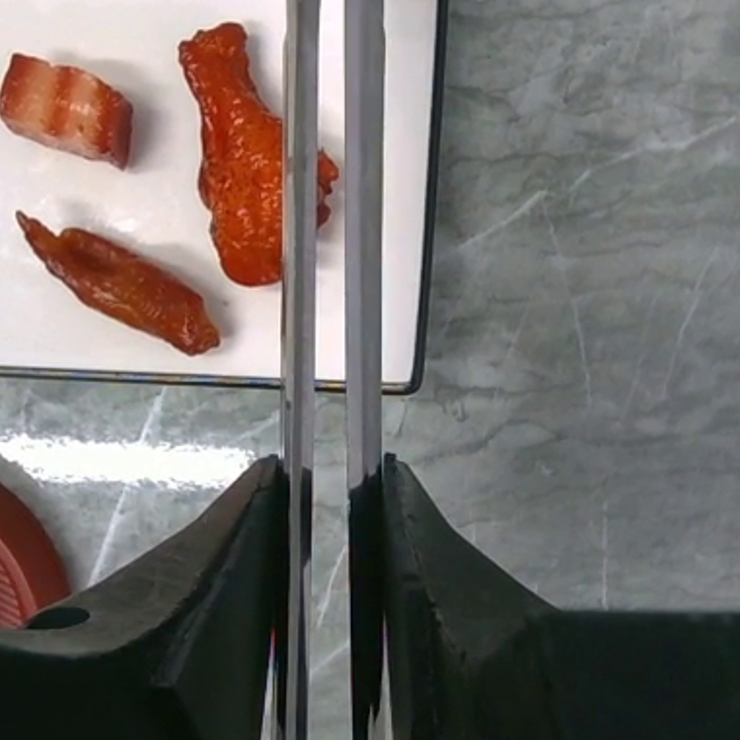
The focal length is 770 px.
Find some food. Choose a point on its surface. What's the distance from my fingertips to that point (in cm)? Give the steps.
Where the fingertips would meet: at (330, 478), depth ~ 14.9 cm
Food: at (240, 133), depth ~ 20.4 cm
Ahead = object depth - fingertip depth = 20.4 - 14.9 = 5.5 cm
Right of the fingertips ~ -2.6 cm
Down from the fingertips ~ -8.5 cm
Total distance = sqrt(ahead**2 + right**2 + down**2) = sqrt(5.5**2 + (-2.6)**2 + (-8.5)**2) = 10.5 cm
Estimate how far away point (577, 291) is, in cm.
23.9
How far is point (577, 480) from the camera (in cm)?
24.8
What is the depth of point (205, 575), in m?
0.089
